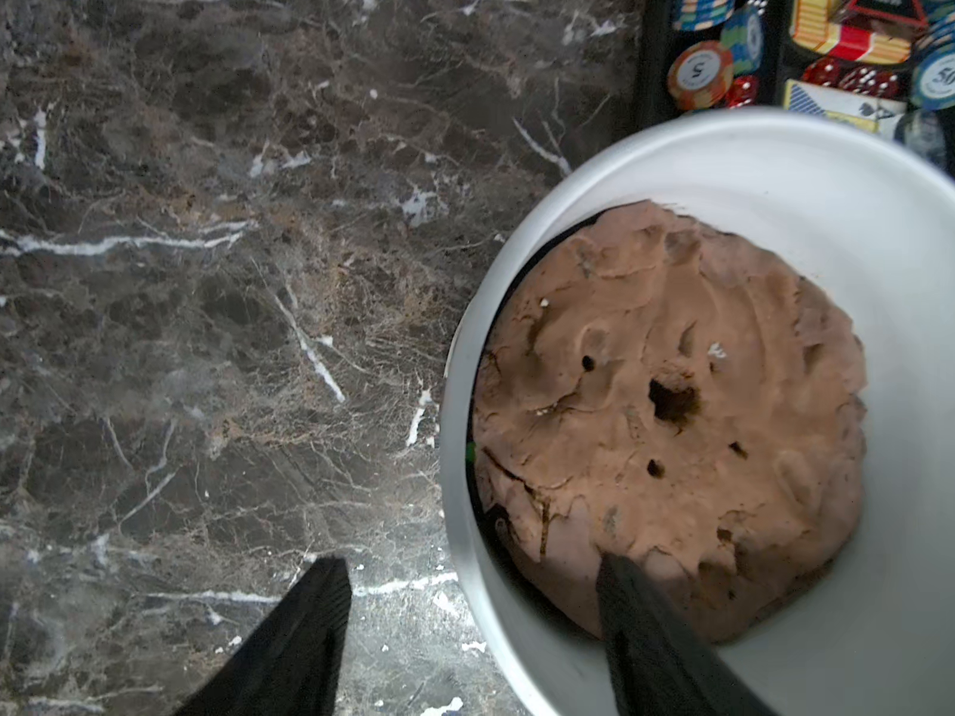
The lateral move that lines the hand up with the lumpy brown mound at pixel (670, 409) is 3 in right.
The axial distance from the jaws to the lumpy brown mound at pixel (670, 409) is 3 in.
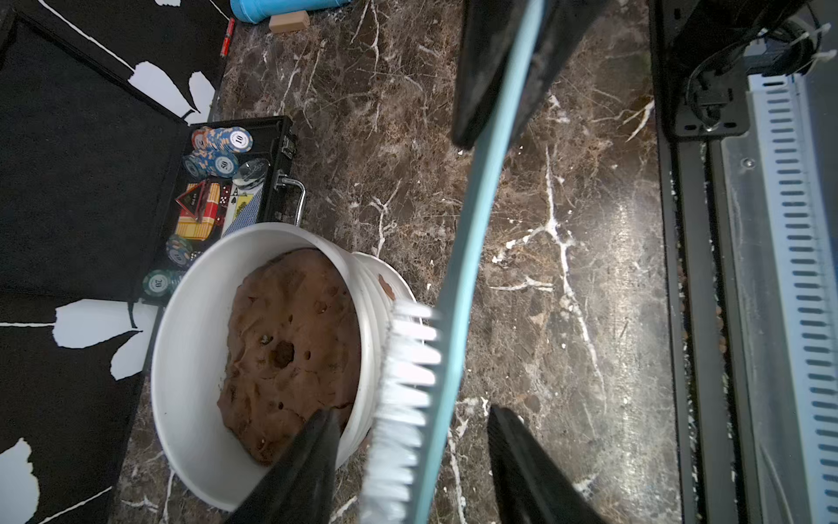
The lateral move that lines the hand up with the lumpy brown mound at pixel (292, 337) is 4 in left.
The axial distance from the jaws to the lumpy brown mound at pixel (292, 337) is 6 in.
